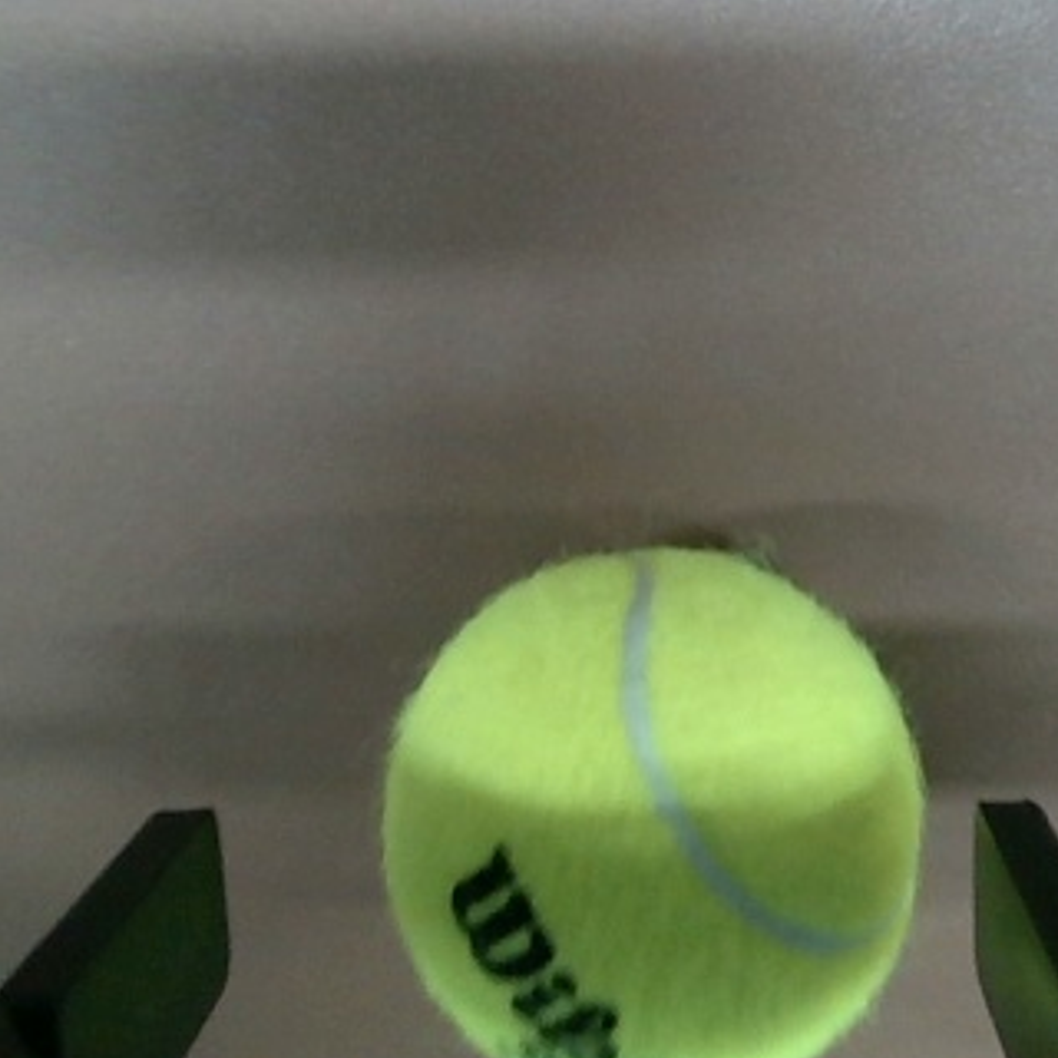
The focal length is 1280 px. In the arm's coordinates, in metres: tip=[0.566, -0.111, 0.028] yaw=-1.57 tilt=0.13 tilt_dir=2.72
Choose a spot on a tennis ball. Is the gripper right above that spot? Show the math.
Tennis ball: pixel (649, 848)
Spot straight below the gripper: (601, 837)
Gap right in the image ≈ 0.008 m
Gap up in the image ≈ 0.019 m
Image right, in the arm's axes = (cos(yaw), sin(yaw)) = (cos(-1.57), sin(-1.57)) = (0.001, -1.000)
Image up, in the arm's axes = (-sin(yaw), cos(yaw)) = (1.000, 0.001)
Move = gap right × image right + gap up × image up = 0.008 × (0.001, -1.000) + 0.019 × (1.000, 0.001) = (0.019, -0.008) m
New position = tip + move = (0.566, -0.111) + (0.019, -0.008) = (0.585, -0.119) m
Distance to move = √(0.019² + (-0.008)²) = 0.021 m
Lined up (within 0.02 m)? 0.021 ≥ 0.02, so no
